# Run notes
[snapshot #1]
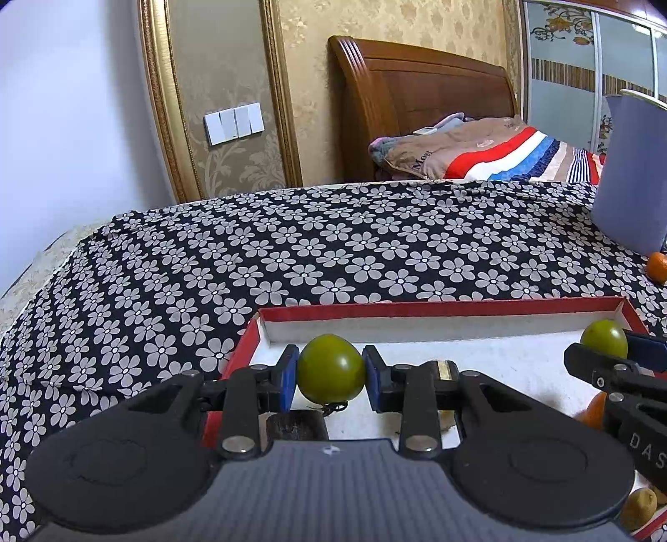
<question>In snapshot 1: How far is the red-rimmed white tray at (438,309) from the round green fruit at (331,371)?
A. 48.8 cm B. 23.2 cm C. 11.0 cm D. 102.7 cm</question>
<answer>C</answer>
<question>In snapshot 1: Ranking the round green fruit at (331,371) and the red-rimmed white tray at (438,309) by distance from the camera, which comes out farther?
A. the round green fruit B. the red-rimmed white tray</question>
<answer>B</answer>
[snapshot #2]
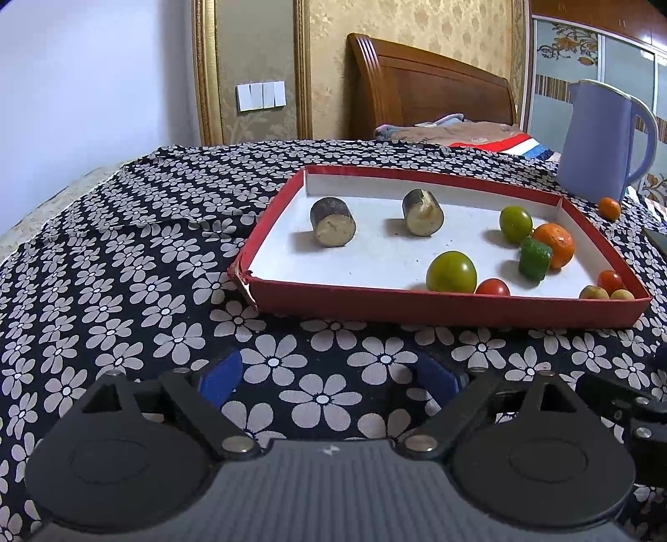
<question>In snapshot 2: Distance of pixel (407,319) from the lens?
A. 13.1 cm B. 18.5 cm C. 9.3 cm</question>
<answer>B</answer>
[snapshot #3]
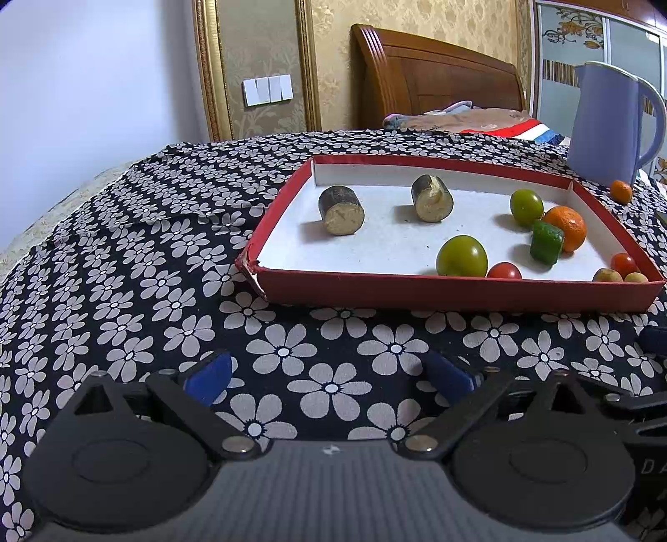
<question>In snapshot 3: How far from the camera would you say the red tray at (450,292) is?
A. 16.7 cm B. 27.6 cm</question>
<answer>A</answer>
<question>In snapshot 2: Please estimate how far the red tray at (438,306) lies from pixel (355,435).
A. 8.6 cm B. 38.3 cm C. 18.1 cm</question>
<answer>A</answer>
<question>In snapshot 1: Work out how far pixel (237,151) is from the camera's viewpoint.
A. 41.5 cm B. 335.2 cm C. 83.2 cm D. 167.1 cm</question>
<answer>C</answer>
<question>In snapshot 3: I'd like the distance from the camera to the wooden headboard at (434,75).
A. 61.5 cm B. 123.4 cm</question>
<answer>B</answer>
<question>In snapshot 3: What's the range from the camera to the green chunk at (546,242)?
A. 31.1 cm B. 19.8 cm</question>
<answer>B</answer>
